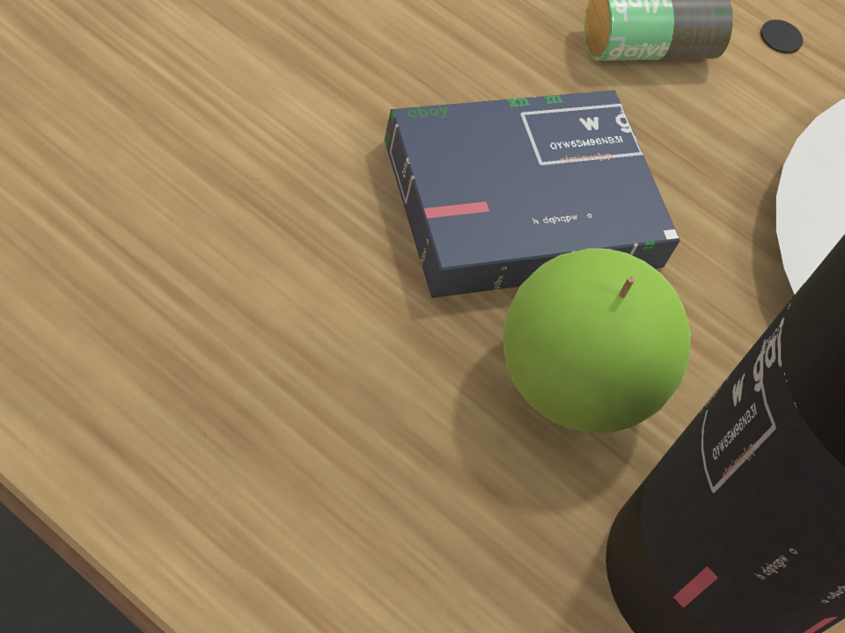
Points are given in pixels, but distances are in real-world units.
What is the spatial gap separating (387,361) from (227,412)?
2.55 inches

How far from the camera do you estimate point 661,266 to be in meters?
0.491

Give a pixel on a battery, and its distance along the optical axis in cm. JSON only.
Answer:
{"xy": [657, 29], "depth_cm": 53.1}

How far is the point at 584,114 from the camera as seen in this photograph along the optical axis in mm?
502

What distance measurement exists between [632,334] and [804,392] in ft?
0.389

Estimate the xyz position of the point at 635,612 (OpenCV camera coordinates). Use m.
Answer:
(0.073, 0.102, 0.399)

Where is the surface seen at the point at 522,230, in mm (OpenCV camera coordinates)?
(40, -34, 463)

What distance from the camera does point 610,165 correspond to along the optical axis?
48.9cm

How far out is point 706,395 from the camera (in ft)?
1.519

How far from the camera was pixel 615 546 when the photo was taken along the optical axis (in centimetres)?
40.9

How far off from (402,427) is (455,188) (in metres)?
0.102

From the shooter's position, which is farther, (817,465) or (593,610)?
(593,610)

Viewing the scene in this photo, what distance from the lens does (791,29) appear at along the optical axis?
1.913 ft

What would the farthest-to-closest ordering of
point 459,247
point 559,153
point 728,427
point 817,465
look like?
1. point 559,153
2. point 459,247
3. point 728,427
4. point 817,465

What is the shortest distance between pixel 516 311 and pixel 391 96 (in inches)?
5.79

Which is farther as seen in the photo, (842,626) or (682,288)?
(682,288)

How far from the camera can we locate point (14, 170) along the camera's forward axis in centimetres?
46.4

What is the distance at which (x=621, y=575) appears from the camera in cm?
40.2
